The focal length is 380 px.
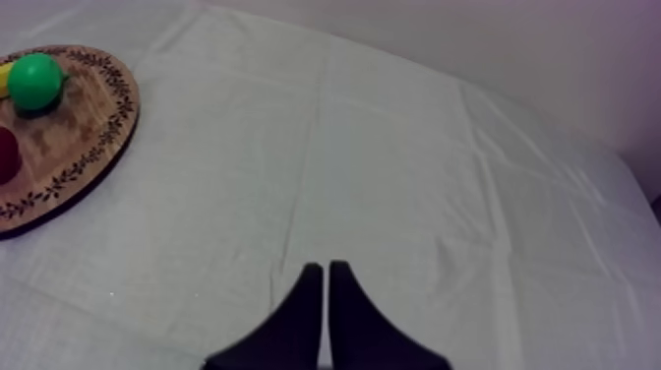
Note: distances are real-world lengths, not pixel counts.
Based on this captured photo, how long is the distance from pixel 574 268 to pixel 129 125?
50.9cm

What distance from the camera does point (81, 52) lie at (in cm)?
39.9

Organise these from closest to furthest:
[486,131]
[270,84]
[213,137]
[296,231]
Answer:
[296,231] < [213,137] < [270,84] < [486,131]

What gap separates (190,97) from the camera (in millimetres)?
408

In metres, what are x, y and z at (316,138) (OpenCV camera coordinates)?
(-0.027, -0.052, 0.413)

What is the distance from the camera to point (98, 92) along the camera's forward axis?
36.1cm

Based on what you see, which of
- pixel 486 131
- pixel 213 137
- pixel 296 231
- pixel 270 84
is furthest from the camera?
pixel 486 131

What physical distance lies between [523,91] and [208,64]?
526mm

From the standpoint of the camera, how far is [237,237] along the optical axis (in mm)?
302

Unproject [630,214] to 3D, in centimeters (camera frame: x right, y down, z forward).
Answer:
(49.3, 4.7, 51.5)

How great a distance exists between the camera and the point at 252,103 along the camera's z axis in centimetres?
42.7

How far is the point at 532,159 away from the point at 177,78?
1.640ft

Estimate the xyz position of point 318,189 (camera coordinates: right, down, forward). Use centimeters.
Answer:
(-2.2, 0.3, 36.4)

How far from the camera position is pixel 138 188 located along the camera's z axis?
1.007ft

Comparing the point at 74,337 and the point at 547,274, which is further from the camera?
the point at 547,274

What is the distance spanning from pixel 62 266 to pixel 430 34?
1.934 feet

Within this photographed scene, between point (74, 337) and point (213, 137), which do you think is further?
point (213, 137)

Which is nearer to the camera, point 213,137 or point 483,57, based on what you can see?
point 213,137

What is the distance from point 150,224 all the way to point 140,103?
0.166 m

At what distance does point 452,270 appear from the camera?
0.335 meters

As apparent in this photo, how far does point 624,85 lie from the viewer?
1.897 feet

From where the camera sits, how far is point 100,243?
0.259 meters

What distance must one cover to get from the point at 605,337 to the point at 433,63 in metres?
0.490
